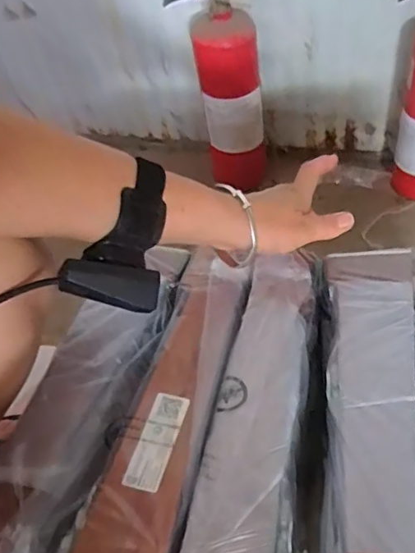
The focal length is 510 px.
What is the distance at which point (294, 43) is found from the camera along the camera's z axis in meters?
0.994

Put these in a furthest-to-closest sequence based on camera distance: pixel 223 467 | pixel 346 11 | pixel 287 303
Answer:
pixel 346 11
pixel 287 303
pixel 223 467

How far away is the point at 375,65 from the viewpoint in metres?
0.981

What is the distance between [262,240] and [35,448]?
0.814 feet

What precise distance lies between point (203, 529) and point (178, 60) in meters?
0.951

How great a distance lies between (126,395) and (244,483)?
0.450 feet

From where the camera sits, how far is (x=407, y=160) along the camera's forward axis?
980 millimetres

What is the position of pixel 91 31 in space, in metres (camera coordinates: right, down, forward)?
(-0.211, -0.453, 1.118)

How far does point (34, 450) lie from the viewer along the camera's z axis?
15.59 inches

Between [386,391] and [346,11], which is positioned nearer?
[386,391]

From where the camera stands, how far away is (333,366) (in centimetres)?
40.9

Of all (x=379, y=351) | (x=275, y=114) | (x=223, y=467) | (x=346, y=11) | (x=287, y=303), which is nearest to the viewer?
(x=223, y=467)

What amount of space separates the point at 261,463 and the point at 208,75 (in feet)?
2.487

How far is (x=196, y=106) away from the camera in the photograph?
1.135 metres

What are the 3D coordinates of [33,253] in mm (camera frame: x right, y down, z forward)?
(-121, -12, 388)

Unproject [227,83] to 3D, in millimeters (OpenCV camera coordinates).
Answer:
(42, -320, 950)

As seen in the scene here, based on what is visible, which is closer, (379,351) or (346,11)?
(379,351)

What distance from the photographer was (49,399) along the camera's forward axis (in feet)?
1.400

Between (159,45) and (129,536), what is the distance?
96.5 cm

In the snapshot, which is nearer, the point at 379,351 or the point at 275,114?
the point at 379,351

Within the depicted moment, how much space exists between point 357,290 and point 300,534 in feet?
0.881

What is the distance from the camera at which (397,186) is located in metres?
1.024

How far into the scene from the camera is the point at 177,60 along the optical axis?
1088 mm
